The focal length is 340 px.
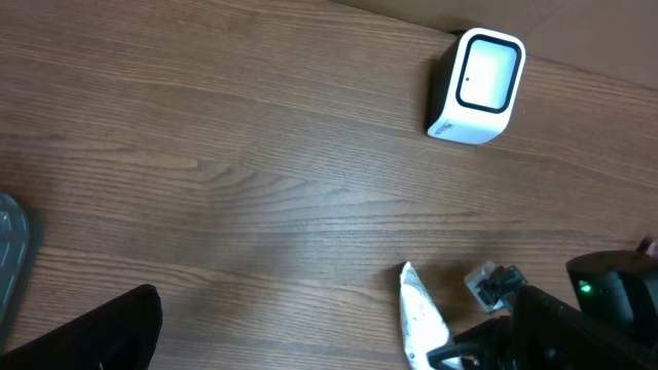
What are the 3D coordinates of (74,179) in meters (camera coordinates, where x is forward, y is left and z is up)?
(0.368, 0.287, 0.008)

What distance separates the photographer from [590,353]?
63mm

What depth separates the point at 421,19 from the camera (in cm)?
47.2

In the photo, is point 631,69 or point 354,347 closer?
point 354,347

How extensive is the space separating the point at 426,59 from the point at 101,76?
0.419 metres

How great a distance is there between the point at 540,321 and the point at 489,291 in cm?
27.5

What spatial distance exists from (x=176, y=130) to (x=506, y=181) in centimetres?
44.5

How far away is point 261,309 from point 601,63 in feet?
1.984

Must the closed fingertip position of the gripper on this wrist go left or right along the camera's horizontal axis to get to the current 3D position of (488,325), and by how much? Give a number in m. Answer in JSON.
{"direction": "right", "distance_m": 0.159}

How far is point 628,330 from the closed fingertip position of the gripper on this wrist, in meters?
0.279

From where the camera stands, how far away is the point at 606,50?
0.477m

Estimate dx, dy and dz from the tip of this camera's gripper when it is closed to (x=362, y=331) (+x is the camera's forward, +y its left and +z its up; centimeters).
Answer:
(31.0, -3.9, -14.3)

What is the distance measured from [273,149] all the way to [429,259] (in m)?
0.245

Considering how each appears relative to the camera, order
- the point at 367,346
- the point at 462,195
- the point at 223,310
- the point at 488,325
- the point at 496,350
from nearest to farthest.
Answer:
the point at 496,350, the point at 488,325, the point at 223,310, the point at 367,346, the point at 462,195

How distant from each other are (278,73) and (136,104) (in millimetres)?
174

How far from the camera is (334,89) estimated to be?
0.443 m

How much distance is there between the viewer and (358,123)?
0.442 metres

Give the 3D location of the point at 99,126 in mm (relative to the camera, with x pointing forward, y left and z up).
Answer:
(381, 268, 68)

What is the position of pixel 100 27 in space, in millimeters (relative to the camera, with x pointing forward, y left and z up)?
(397, 278, 191)

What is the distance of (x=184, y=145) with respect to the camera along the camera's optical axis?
39.7 centimetres

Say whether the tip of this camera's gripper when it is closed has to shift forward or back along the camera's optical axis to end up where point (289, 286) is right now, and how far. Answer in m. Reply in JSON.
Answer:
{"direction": "forward", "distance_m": 0.301}

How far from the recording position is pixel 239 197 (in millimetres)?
400

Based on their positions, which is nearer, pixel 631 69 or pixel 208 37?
pixel 208 37

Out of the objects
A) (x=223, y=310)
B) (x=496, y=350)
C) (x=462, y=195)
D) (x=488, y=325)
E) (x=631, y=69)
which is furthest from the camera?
(x=631, y=69)

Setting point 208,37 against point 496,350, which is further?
point 208,37

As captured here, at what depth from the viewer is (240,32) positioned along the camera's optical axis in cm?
42.9

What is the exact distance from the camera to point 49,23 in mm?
387
